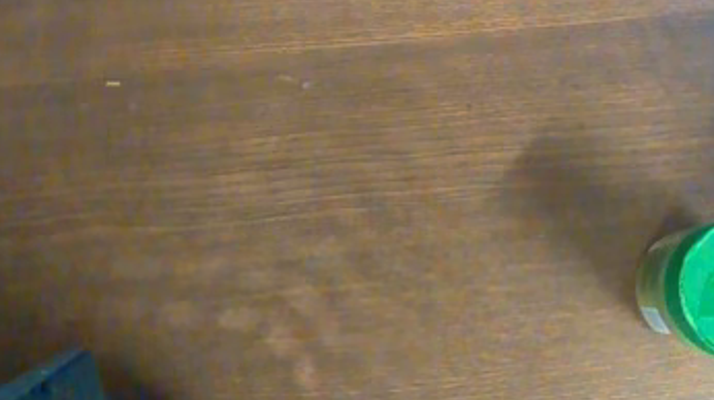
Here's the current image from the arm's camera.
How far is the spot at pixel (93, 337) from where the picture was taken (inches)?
About 17.1 in.
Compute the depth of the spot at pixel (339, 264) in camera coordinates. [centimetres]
41.6 cm, roughly.
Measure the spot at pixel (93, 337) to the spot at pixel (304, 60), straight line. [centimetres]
I'd say 21.2 cm.
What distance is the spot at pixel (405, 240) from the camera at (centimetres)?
The spot at pixel (405, 240) sits about 41.1 cm away.
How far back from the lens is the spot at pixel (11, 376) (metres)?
Estimated at 0.439 m.
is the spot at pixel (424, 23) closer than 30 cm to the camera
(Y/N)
N
